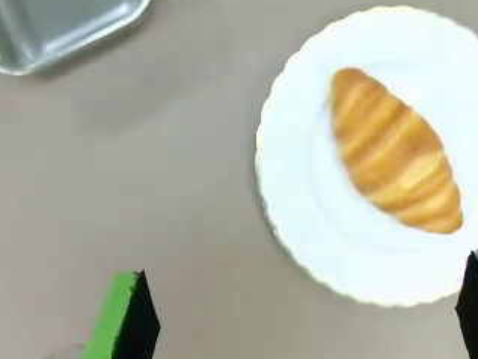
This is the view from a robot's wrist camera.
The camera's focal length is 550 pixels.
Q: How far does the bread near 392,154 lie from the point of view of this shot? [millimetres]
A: Roughly 367 millimetres
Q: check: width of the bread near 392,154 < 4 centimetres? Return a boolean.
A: False
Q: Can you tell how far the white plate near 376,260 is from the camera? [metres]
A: Roughly 0.40 metres
